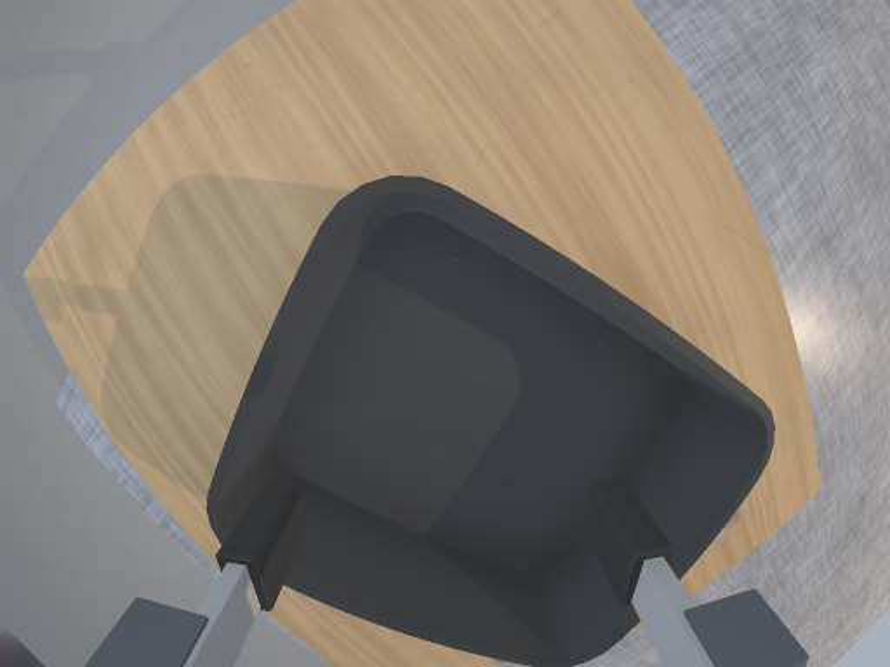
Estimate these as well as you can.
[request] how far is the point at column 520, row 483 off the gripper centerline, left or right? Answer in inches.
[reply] Right 1.7 inches
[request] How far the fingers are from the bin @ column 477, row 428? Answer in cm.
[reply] 13.7 centimeters
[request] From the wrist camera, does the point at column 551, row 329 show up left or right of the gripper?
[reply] Right
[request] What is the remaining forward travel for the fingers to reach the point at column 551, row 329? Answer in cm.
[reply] 13.1 centimeters
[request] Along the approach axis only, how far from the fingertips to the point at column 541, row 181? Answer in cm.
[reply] 13.3 centimeters
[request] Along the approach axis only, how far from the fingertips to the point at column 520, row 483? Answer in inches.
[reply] 5.2 inches
